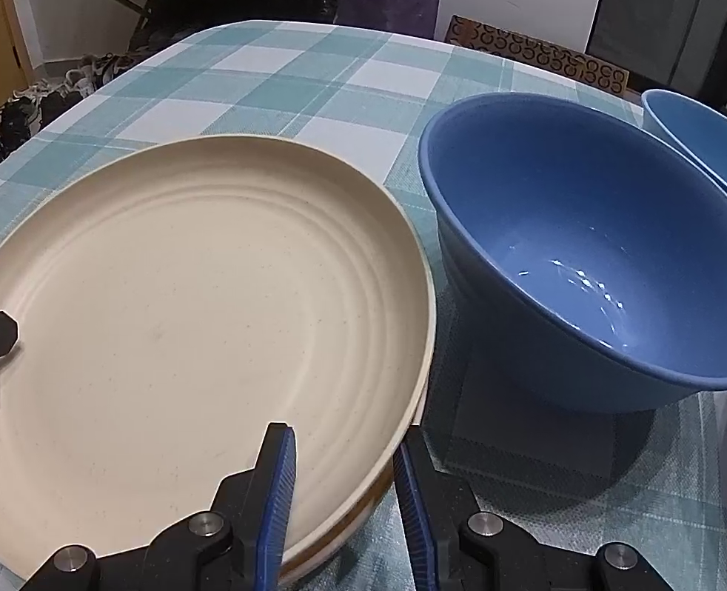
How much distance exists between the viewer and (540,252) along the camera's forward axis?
22.5 centimetres

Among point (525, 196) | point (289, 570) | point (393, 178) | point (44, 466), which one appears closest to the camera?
point (289, 570)

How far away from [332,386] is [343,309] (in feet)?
0.096

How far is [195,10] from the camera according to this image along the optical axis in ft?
3.437

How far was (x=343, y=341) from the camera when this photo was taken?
5.95 inches

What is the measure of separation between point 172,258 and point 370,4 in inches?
34.10

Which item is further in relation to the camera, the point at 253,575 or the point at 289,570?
the point at 289,570

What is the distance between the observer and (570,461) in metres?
0.169

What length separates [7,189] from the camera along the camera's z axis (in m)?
0.275

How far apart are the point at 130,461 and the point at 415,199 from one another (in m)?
0.215

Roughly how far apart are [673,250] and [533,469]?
0.445ft

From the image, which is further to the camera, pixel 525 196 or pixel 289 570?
pixel 525 196

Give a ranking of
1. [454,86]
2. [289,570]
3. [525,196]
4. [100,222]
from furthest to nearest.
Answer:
1. [454,86]
2. [525,196]
3. [100,222]
4. [289,570]

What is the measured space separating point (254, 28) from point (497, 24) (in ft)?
2.634

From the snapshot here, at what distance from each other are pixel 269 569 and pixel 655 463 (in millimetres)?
186

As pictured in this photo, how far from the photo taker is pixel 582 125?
8.17 inches

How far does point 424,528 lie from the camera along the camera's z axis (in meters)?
0.076

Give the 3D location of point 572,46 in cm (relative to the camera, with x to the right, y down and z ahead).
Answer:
(55.9, -66.9, 98.3)

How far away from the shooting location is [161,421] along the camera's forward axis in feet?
0.453

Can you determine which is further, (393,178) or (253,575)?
(393,178)

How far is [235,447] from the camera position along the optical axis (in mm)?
133

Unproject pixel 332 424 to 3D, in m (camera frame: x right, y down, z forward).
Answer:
(-0.009, 0.039, 0.134)

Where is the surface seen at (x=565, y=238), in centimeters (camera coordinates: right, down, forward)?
(10.9, -3.2, 22.7)
